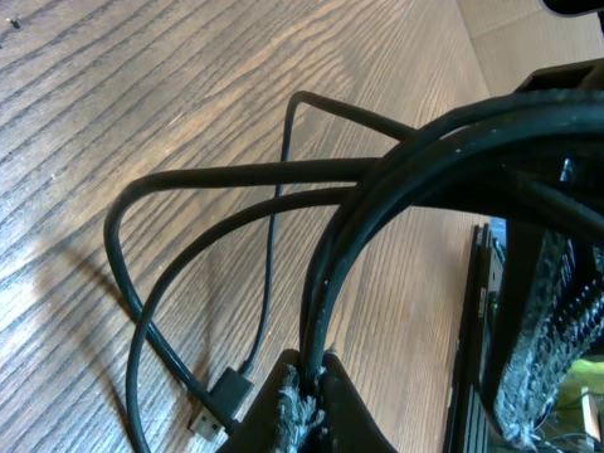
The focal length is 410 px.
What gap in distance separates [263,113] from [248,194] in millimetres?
58

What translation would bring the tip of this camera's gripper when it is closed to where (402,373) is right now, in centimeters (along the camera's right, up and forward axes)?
(8.2, -8.9, 24.4)

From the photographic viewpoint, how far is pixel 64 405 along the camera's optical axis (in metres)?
0.146

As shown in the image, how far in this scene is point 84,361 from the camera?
0.503 ft

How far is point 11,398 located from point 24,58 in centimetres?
12.1

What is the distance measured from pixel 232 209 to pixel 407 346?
216 mm

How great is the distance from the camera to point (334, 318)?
27.9 cm

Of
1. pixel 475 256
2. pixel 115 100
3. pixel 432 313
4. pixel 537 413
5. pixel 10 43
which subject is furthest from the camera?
pixel 475 256

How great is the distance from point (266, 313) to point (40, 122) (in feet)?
0.454

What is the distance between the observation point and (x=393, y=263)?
35.9 centimetres

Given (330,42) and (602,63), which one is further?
(330,42)

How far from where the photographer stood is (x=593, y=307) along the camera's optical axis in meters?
0.108

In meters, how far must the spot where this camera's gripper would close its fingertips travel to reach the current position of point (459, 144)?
0.060

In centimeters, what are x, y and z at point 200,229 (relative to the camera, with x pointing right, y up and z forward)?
(-5.0, -0.2, 20.6)

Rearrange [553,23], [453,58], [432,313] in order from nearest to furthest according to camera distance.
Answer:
[432,313] < [453,58] < [553,23]

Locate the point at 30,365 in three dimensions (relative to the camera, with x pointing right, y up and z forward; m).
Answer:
(-0.092, -0.047, 0.140)

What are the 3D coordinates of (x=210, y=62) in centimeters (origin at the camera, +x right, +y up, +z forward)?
(-5.1, 9.2, 23.0)

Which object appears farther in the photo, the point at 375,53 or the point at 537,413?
the point at 375,53

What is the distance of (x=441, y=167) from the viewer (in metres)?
0.068

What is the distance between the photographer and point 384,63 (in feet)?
1.394

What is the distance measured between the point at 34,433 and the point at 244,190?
143 mm

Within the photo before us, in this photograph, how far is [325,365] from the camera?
8.3 centimetres

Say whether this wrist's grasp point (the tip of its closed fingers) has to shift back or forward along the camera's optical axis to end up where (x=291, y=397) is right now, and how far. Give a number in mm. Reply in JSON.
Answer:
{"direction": "back", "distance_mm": 25}

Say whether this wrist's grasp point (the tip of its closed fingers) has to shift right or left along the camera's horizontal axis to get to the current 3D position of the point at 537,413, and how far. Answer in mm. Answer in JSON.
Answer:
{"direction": "right", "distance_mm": 53}

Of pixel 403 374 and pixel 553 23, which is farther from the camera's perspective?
pixel 553 23

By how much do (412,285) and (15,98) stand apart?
326 mm

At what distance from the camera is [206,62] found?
0.751 ft
